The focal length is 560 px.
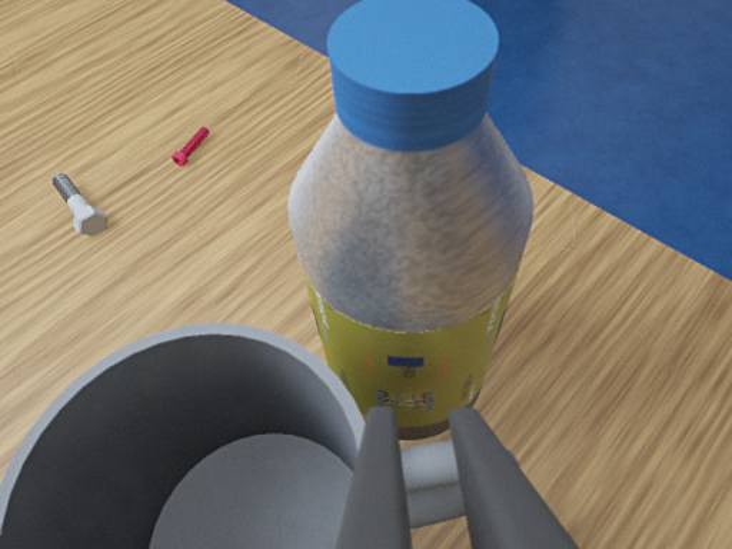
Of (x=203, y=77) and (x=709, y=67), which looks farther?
(x=709, y=67)

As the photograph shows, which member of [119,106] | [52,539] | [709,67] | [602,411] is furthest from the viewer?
[709,67]

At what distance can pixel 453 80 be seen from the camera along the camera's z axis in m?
0.091

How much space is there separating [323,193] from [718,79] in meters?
1.540

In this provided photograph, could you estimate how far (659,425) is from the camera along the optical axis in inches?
7.71

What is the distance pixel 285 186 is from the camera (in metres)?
0.268

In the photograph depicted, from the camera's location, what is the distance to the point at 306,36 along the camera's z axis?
1.508 m

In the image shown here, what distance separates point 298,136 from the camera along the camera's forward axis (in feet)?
0.939

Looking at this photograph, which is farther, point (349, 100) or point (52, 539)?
point (52, 539)

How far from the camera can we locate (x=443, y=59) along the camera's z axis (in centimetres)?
9.4

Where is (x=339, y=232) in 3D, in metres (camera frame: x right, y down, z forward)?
(-0.005, -0.009, 0.116)

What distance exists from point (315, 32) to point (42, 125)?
134.6 centimetres

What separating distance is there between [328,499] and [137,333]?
104mm

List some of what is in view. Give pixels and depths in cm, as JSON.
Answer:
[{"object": "mug", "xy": [203, 451], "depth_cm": 19.0}, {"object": "bolt", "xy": [189, 147], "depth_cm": 27.8}, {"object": "bottle", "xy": [411, 210], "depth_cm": 10.9}]

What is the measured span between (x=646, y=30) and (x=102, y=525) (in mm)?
1669

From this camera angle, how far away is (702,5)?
1.490 meters

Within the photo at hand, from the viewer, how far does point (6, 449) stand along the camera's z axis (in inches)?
8.02

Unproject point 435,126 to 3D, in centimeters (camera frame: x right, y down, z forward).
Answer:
(1.2, -2.6, 9.6)
